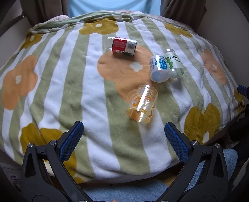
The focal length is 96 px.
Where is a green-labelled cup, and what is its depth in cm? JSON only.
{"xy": [173, 64], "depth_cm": 27.6}
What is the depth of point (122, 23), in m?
0.484
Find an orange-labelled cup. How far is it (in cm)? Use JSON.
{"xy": [142, 104], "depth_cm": 20.4}
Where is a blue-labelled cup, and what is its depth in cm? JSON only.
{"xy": [158, 68], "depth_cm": 25.6}
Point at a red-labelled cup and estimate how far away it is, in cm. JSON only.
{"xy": [123, 46], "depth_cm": 32.7}
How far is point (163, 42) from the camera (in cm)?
43.6
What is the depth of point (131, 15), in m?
0.540
